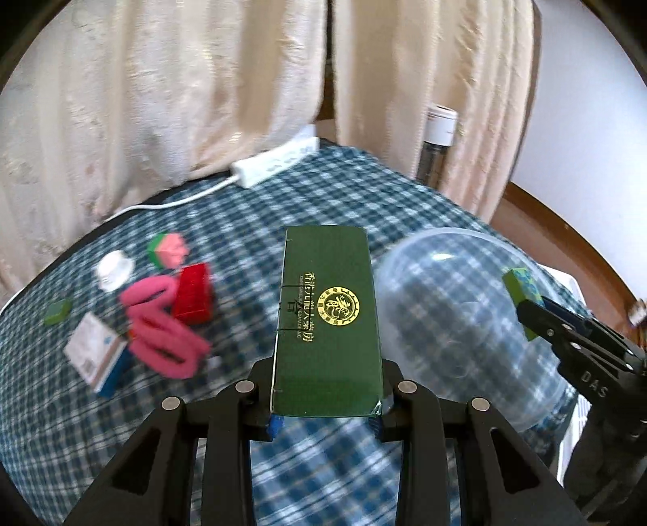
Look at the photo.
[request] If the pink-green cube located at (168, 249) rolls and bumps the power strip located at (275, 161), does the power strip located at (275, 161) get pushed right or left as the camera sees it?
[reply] right
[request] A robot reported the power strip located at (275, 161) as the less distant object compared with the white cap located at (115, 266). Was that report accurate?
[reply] no
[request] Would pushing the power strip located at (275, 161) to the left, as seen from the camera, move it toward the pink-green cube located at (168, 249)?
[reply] yes
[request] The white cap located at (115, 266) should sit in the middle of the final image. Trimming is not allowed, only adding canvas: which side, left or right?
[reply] left
